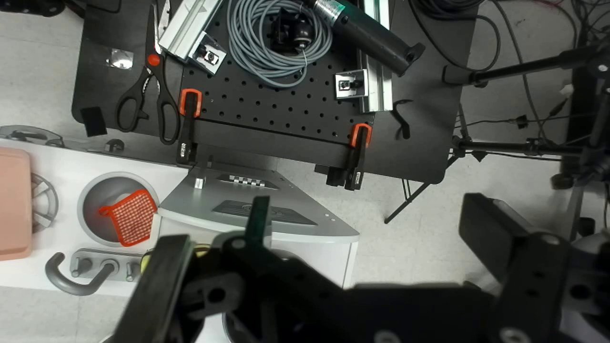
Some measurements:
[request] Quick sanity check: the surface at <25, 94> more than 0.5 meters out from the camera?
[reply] Yes
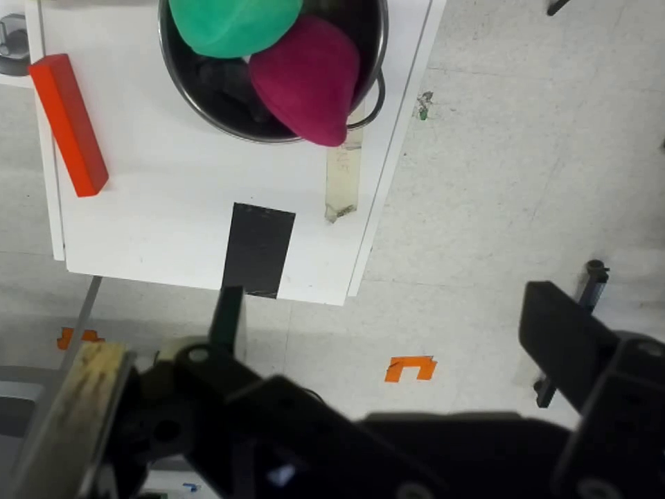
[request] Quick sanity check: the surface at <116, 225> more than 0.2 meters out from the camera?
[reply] Yes
